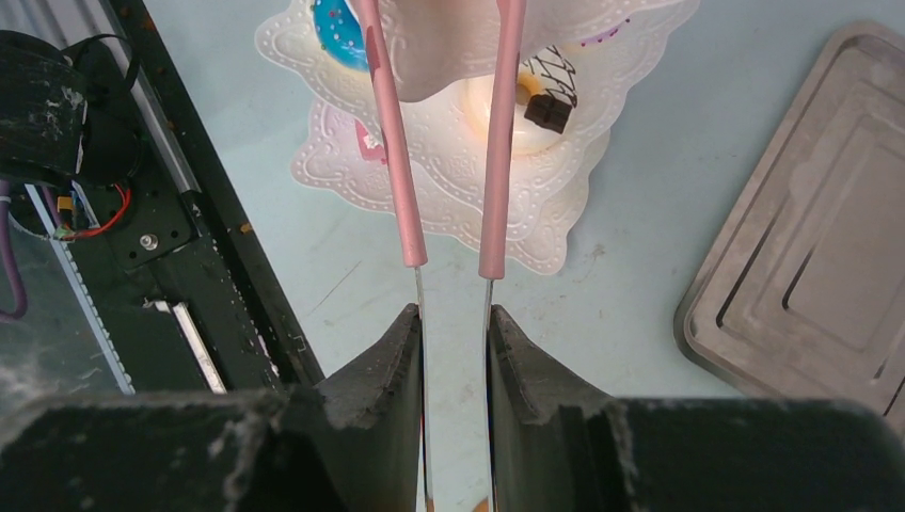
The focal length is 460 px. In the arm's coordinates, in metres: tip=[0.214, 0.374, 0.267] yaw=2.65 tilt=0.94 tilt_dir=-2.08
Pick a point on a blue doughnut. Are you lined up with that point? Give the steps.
Blue doughnut: at (337, 27)
Spot straight below the gripper: (453, 294)
Error right in the image ≈ -0.062 m
Error up in the image ≈ 0.150 m
Image right, in the arm's axes = (cos(yaw), sin(yaw)) = (cos(2.65), sin(2.65)) = (-0.882, 0.472)
Image up, in the arm's axes = (-sin(yaw), cos(yaw)) = (-0.472, -0.882)
Move = error right × image right + error up × image up = -0.062 × (-0.882, 0.472) + 0.150 × (-0.472, -0.882) = (-0.016, -0.162) m
Goal = tip + move = (0.214, 0.374) + (-0.016, -0.162) = (0.198, 0.212) m
Distance to move = √((-0.016)² + (-0.162)²) = 0.163 m
Lined up (within 0.02 m)? 0.163 ≥ 0.02, so no
